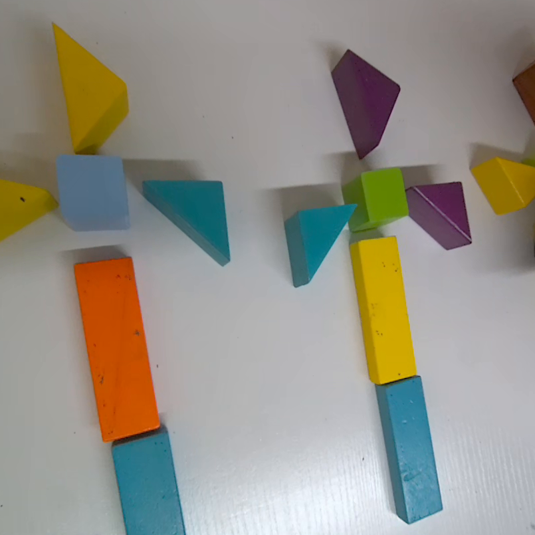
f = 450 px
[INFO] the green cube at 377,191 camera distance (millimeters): 279
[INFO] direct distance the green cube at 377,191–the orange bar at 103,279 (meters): 0.17
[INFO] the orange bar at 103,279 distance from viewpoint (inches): 9
